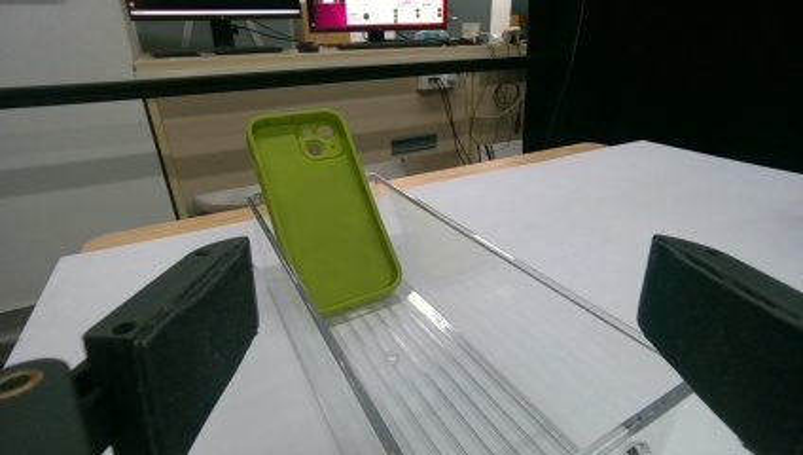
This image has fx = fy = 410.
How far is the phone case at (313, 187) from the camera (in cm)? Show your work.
Actual size ≈ 15.3 cm
Endpoints: (286, 114), (358, 304)
Size in the image = √((358 − 286)² + (304 − 114)²) = 203 px
Depth = focal length × actual size / size in the image = 410 × 15.3 / 203 = 30.9 cm
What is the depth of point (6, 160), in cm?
109.5
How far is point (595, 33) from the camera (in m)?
1.398
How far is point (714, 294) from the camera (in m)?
0.072
